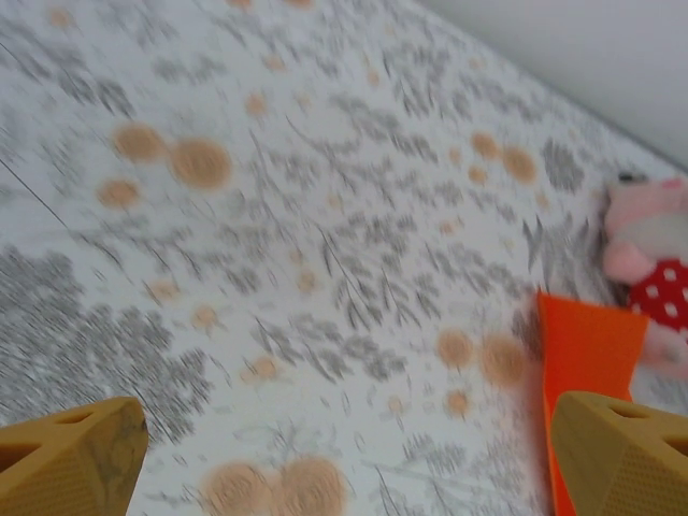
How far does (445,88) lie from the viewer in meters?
0.405

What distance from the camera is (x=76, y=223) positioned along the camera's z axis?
0.246 meters

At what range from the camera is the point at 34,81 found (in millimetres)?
266

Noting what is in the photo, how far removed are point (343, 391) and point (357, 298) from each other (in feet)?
0.209

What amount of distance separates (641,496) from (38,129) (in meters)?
0.322

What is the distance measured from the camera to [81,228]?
0.808ft

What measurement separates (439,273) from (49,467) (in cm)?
29.0

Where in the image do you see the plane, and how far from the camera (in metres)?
(586,356), 0.297 metres

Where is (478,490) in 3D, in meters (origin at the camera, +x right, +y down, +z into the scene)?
(0.093, 0.155, 0.280)

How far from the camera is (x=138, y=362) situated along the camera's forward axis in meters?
0.234

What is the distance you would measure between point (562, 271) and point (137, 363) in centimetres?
34.8

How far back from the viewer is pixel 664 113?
506mm

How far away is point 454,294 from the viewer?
1.072 ft

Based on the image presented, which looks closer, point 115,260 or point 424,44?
point 115,260

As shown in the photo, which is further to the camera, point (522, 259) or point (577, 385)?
point (522, 259)

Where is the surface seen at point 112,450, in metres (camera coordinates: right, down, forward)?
(-0.045, 0.038, 0.082)

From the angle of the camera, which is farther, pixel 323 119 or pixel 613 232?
pixel 613 232

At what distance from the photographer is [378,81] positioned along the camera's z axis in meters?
0.376
